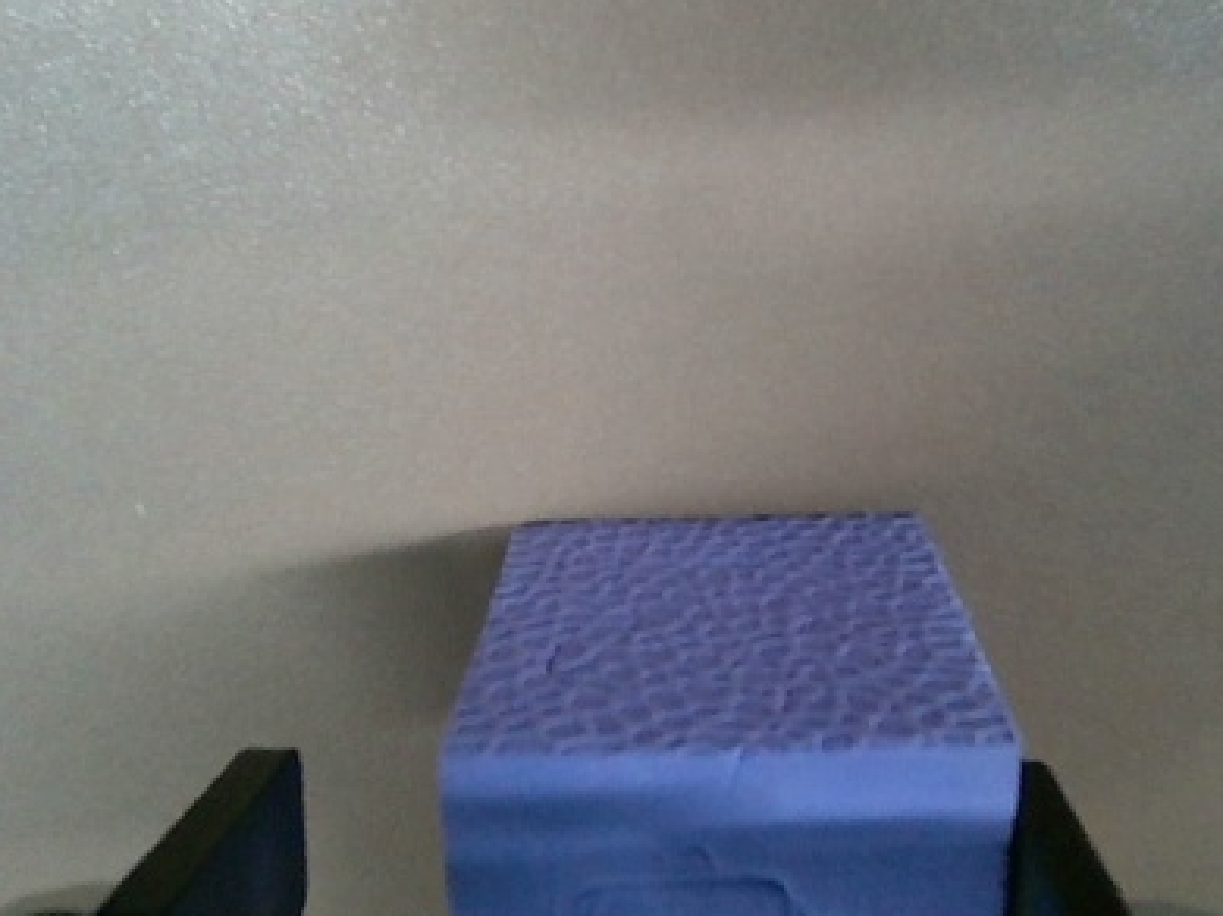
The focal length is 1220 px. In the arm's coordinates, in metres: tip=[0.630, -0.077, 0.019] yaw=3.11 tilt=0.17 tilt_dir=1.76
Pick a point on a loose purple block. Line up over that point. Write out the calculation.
Loose purple block: at (729, 842)
Going straight down, the gripper lands at: (645, 827)
Gap right in the picture ≈ 0.010 m
Gap up in the picture ≈ 0.021 m
Picture right, in the arm's axes = (cos(yaw), sin(yaw)) = (cos(3.11), sin(3.11)) = (-1.000, 0.032)
Picture up, in the arm's axes = (-sin(yaw), cos(yaw)) = (-0.032, -1.000)
Move = gap right * picture right + gap up * picture up = 0.010 * (-1.000, 0.032) + 0.021 * (-0.032, -1.000) = (-0.011, -0.021) m
New position = tip + move = (0.630, -0.077) + (-0.011, -0.021) = (0.619, -0.098) m
Length of the move = sqrt((-0.011)^2 + (-0.021)^2) = 0.024 m
Already lined up (within 0.02 m)? 0.024 >= 0.02, so no
